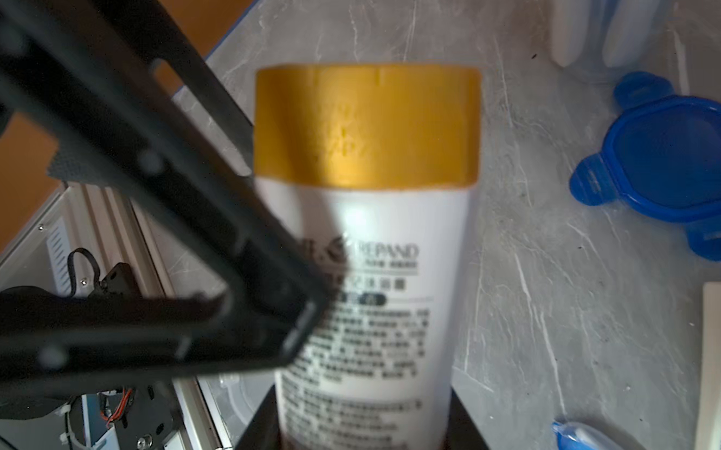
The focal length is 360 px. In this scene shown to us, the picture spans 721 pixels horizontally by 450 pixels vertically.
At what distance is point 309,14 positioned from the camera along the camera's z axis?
42.0 cm

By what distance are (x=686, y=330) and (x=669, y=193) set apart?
0.259ft

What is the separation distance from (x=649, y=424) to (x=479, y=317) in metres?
0.108

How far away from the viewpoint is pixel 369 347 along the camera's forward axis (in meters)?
0.059

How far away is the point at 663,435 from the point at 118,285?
1.652 ft

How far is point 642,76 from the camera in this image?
26.0cm

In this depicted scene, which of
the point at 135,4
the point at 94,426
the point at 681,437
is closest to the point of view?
the point at 135,4

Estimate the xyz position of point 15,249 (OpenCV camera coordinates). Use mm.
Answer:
(-522, 32, 557)

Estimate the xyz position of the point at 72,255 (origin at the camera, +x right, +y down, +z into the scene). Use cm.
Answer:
(-37.7, 3.5, 48.3)

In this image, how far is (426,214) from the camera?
55 millimetres

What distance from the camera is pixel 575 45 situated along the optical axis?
26.2 centimetres

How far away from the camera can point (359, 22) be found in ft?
1.264

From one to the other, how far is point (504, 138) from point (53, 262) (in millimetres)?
589

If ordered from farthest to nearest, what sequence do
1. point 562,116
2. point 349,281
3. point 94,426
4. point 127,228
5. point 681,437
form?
point 127,228, point 94,426, point 562,116, point 681,437, point 349,281

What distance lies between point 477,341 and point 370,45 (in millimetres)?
284

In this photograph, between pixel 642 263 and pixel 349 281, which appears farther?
pixel 642 263

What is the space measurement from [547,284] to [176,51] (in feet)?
0.844

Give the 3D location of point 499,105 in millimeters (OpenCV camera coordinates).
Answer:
(118, -96, 302)

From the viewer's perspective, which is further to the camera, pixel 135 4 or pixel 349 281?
pixel 135 4

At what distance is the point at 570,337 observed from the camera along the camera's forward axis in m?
0.248

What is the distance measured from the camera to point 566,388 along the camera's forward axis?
24.4 centimetres

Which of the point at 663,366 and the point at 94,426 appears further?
the point at 94,426

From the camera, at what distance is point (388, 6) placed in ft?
1.227
